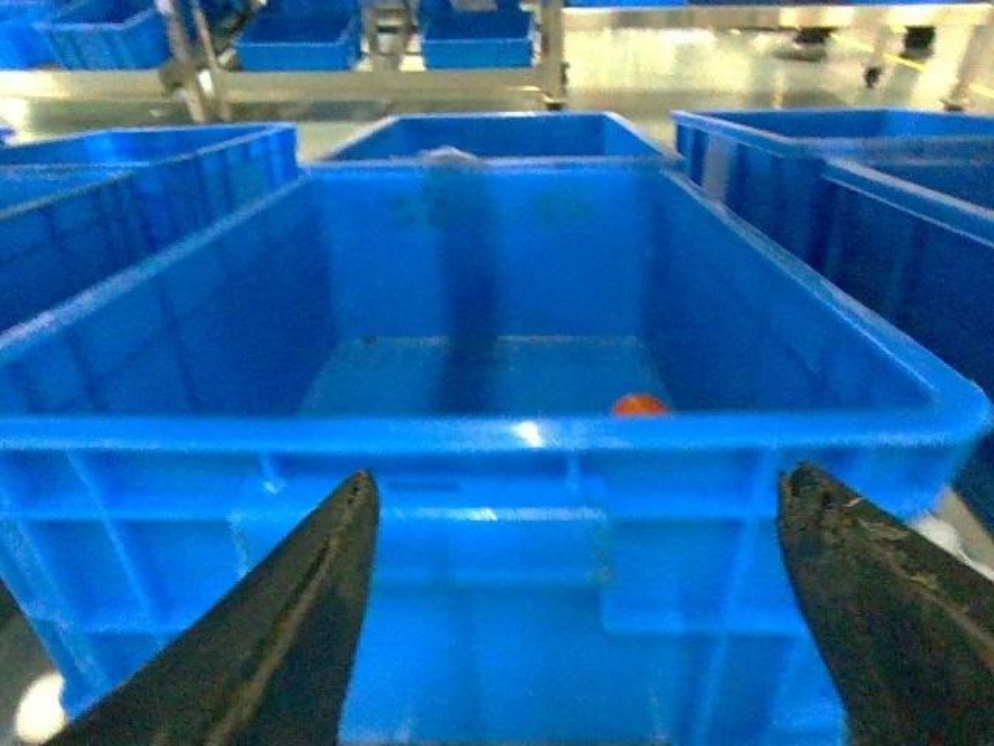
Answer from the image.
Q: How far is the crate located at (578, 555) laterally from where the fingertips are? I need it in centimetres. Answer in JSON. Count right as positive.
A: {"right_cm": 1}
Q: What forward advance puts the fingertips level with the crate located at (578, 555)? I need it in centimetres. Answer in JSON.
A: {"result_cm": 5}
